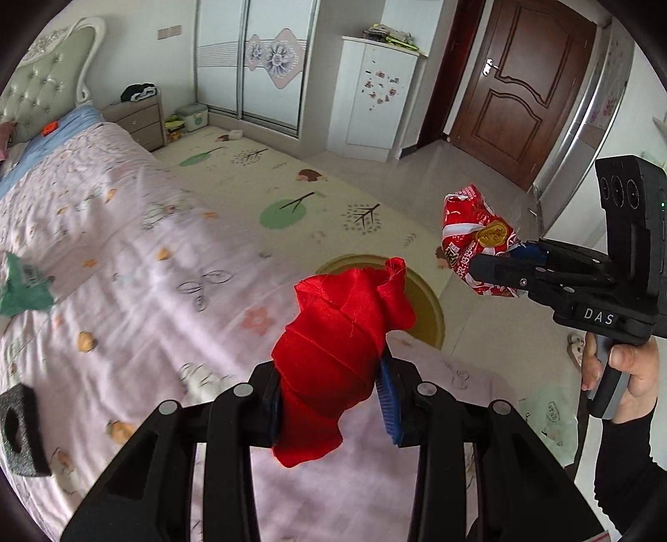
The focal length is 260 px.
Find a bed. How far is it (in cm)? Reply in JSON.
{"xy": [125, 234], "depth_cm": 17.6}
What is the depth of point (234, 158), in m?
1.243
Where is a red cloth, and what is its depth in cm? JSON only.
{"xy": [334, 355], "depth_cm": 8.9}
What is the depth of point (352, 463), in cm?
10.1
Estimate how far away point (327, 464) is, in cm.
10.0
